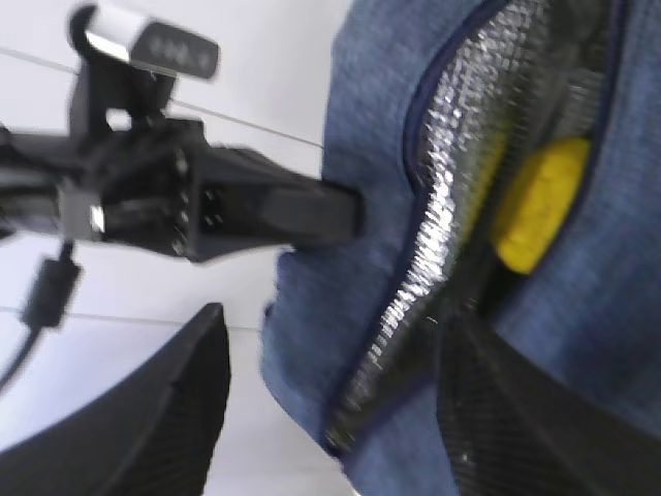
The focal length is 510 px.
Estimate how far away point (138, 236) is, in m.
0.20
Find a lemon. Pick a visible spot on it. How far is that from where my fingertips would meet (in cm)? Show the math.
Where the fingertips would meet: pixel (328, 335), depth ≈ 12.1 cm
Lemon: pixel (539, 202), depth ≈ 20.5 cm
Ahead = object depth - fingertip depth = 20.5 - 12.1 = 8.4 cm
Right of the fingertips ≈ 8.4 cm
Down from the fingertips ≈ -3.6 cm
Total distance = √(ahead² + right² + down²) = √(8.4² + 8.4² + (-3.6)²) = 12.4 cm
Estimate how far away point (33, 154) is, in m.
0.22
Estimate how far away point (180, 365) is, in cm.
9.0
